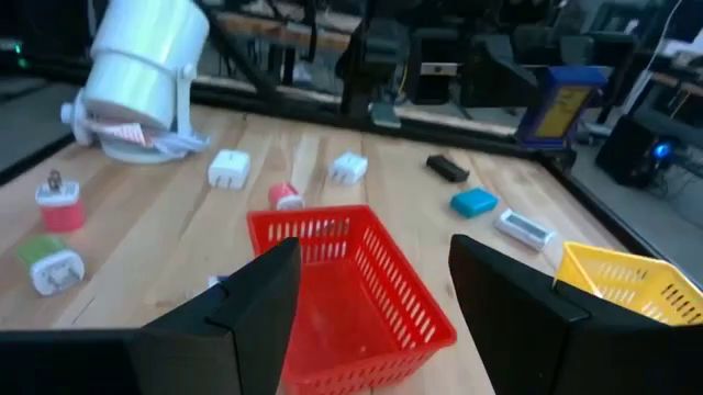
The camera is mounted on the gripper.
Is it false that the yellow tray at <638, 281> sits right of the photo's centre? no
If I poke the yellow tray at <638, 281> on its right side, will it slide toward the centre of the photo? yes
